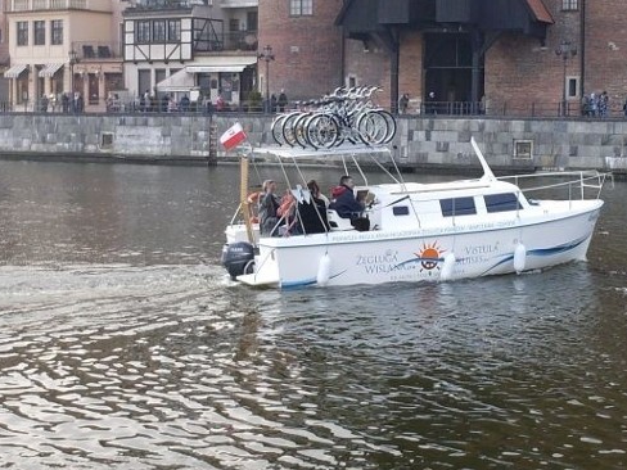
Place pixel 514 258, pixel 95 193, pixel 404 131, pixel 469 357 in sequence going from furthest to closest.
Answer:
pixel 404 131, pixel 95 193, pixel 514 258, pixel 469 357

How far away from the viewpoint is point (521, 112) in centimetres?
6427

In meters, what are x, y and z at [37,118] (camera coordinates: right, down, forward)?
(-15.21, -6.43, 71.31)

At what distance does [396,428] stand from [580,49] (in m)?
49.7

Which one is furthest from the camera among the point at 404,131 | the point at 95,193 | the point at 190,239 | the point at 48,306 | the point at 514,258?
the point at 404,131

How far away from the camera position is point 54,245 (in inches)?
1259

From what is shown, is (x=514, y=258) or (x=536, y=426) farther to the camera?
(x=514, y=258)

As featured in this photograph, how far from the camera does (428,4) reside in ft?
209

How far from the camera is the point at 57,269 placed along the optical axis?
2787cm

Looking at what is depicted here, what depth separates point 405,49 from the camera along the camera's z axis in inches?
2601

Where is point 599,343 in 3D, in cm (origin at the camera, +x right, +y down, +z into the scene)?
(476, 181, 2116)

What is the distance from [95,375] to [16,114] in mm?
55322

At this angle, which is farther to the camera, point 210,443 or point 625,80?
point 625,80

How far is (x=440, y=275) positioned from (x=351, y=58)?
43.1 m

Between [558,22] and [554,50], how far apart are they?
144 centimetres

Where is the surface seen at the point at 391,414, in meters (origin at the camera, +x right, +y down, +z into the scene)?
(1.02, 2.35, 16.82)

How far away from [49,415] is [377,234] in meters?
10.8

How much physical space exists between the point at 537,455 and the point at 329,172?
1633 inches

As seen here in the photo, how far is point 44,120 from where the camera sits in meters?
71.0

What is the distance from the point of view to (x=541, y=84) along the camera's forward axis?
6400 centimetres

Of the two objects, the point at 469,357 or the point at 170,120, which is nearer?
the point at 469,357

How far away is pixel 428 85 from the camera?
67.4 meters

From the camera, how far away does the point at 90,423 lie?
54.1 feet
